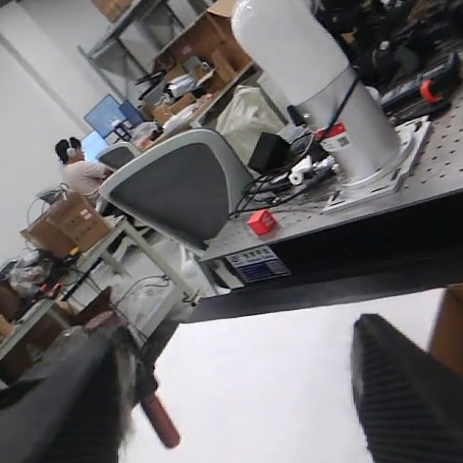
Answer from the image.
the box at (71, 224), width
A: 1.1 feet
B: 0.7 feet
A
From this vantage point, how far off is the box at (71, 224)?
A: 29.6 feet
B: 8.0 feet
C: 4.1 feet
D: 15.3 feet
B
